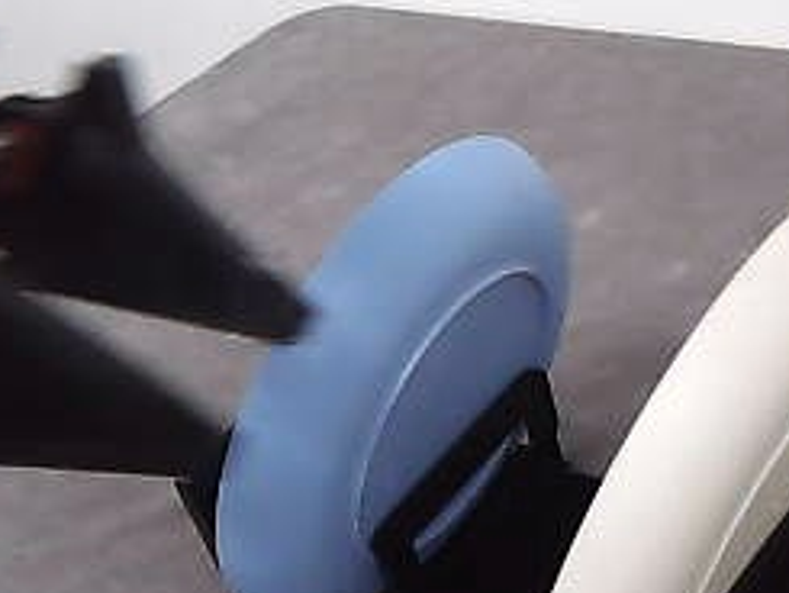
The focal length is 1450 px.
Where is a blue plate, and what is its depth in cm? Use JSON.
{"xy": [436, 294], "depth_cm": 48.5}
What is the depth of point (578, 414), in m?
0.669
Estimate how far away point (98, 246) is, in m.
0.327
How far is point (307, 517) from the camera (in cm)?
48.8
